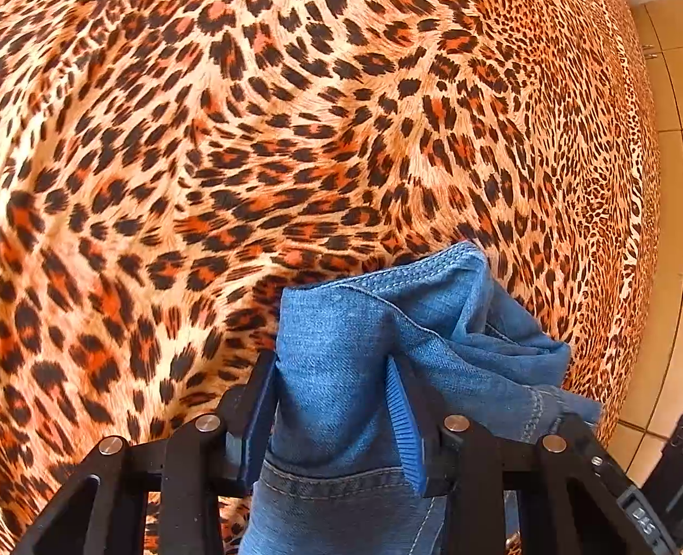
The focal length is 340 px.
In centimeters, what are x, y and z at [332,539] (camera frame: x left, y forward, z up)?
(0.3, 9.3, -9.3)

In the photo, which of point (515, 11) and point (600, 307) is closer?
point (515, 11)

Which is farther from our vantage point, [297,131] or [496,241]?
[496,241]

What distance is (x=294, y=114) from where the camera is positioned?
0.395ft

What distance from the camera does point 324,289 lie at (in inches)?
4.24

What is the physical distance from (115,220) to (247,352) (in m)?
0.068

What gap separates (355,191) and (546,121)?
6.89 inches

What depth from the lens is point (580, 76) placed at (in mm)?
219

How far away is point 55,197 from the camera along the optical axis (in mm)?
85

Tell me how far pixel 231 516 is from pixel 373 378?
10.1 centimetres

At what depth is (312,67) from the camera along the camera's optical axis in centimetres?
12.0

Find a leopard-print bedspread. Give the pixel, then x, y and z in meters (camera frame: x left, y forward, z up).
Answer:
[185, 134], at (0.056, 0.104, 0.052)

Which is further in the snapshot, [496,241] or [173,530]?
[496,241]

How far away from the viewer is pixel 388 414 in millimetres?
105

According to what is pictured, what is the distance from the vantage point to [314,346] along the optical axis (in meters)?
0.101

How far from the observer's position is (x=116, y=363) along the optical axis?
9.9 centimetres

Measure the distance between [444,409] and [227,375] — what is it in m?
0.078

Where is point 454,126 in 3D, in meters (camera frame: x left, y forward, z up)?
(-0.058, 0.154, 0.077)
